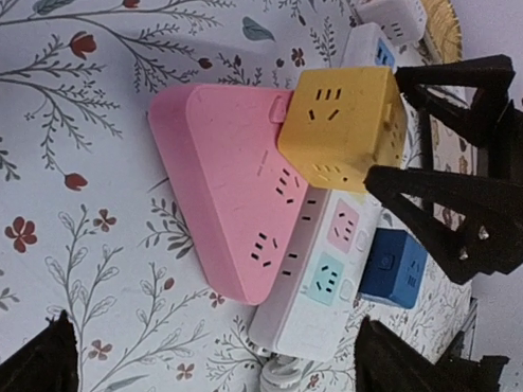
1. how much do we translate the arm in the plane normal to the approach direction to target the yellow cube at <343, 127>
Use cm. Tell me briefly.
Just 6.7 centimeters right and 2.4 centimeters up.
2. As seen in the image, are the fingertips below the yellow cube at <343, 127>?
Yes.
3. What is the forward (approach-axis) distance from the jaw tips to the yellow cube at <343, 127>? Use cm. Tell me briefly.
Something like 11.1 centimeters.
